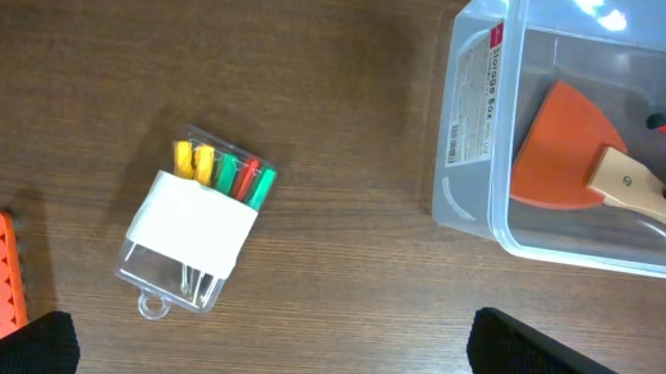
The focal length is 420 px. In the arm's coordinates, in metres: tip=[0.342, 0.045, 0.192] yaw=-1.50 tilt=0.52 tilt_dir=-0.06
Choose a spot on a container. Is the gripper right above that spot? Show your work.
Container: pixel (193, 218)
Spot straight below the gripper: (252, 248)
Error right in the picture: about -0.039 m
Error up in the picture: about 0.022 m
Picture right, in the arm's axes = (cos(yaw), sin(yaw)) = (cos(-1.50), sin(-1.50)) = (0.071, -0.997)
Picture up, in the arm's axes = (-sin(yaw), cos(yaw)) = (0.997, 0.071)
Move = error right * picture right + error up * picture up = -0.039 * (0.071, -0.997) + 0.022 * (0.997, 0.071) = (0.019, 0.040) m
Target = tip + move = (0.342, 0.045) + (0.019, 0.040) = (0.361, 0.085) m
Length of the move = sqrt(0.019^2 + 0.040^2) = 0.044 m
Lined up (within 0.02 m)? 0.044 >= 0.02, so no
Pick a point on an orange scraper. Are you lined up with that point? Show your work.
Orange scraper: pixel (577, 172)
Spot straight below the gripper: (252, 248)
Error right in the picture: about 0.244 m
Error up in the picture: about 0.058 m
Picture right, in the arm's axes = (cos(yaw), sin(yaw)) = (cos(-1.50), sin(-1.50)) = (0.071, -0.997)
Picture up, in the arm's axes = (-sin(yaw), cos(yaw)) = (0.997, 0.071)
Move = error right * picture right + error up * picture up = 0.244 * (0.071, -0.997) + 0.058 * (0.997, 0.071) = (0.075, -0.239) m
Target = tip + move = (0.342, 0.045) + (0.075, -0.239) = (0.417, -0.194) m
Length of the move = sqrt(0.075^2 + (-0.239)^2) = 0.250 m
Lined up (within 0.02 m)? 0.250 >= 0.02, so no
